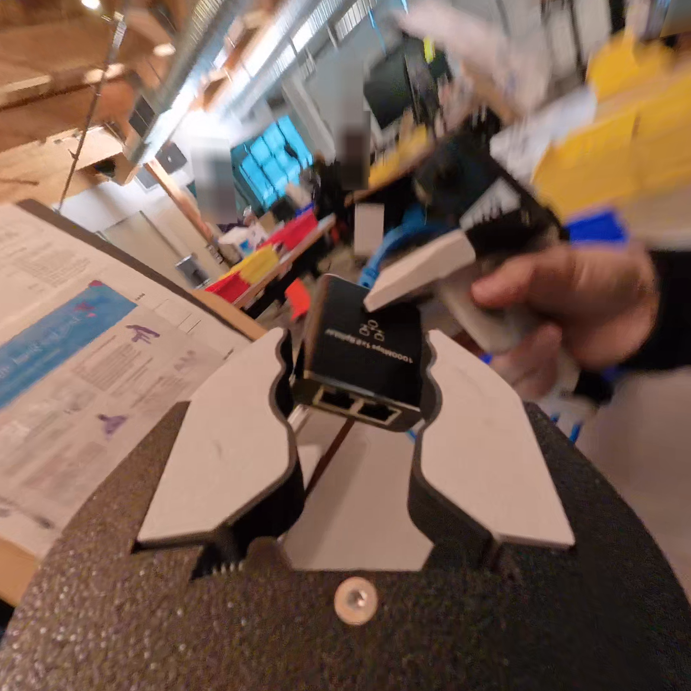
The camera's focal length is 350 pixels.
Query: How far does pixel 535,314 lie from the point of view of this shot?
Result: roughly 7.6 inches
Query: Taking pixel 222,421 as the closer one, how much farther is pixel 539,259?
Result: roughly 3.3 inches
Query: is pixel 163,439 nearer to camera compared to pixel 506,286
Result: yes
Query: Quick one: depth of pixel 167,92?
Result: roughly 175.7 inches
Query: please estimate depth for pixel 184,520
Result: roughly 2.5 inches
